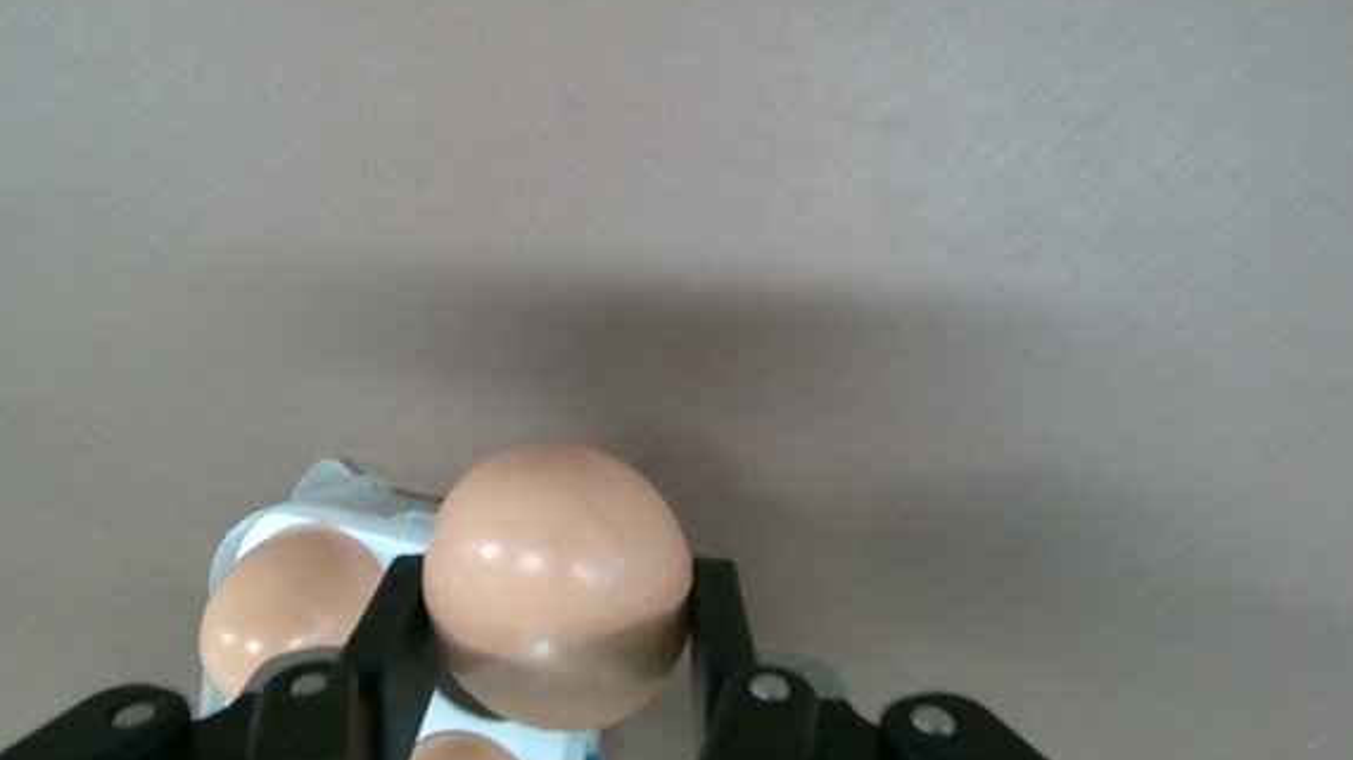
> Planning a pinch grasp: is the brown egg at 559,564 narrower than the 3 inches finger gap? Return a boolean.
True
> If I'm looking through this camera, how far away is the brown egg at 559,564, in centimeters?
Approximately 12.9 centimeters
